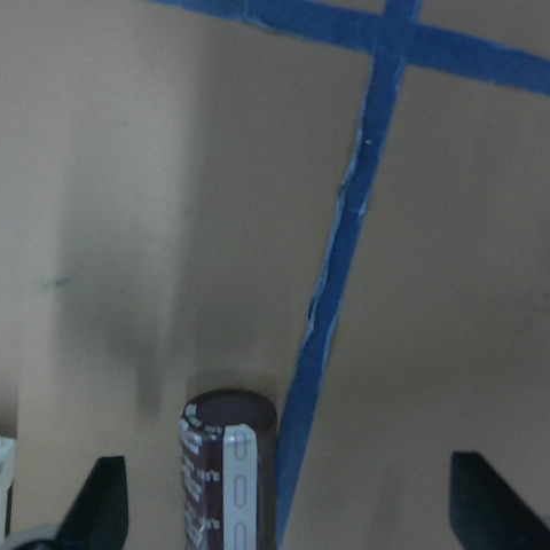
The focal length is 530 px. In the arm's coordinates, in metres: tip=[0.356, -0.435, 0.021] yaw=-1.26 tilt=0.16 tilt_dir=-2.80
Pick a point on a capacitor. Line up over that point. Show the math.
Capacitor: pixel (228, 424)
Where the gripper would land: (281, 450)
Gap right in the picture ≈ -0.017 m
Gap up in the picture ≈ 0.011 m
Picture right, in the arm's axes = (cos(yaw), sin(yaw)) = (cos(-1.26), sin(-1.26)) = (0.306, -0.952)
Picture up, in the arm's axes = (-sin(yaw), cos(yaw)) = (0.952, 0.306)
Move = gap right * picture right + gap up * picture up = -0.017 * (0.306, -0.952) + 0.011 * (0.952, 0.306) = (0.005, 0.020) m
New position = tip + move = (0.356, -0.435) + (0.005, 0.020) = (0.361, -0.415) m
Distance to move = sqrt(0.005^2 + 0.020^2) = 0.021 m
Lined up already (within 0.02 m)? 0.021 >= 0.02, so no
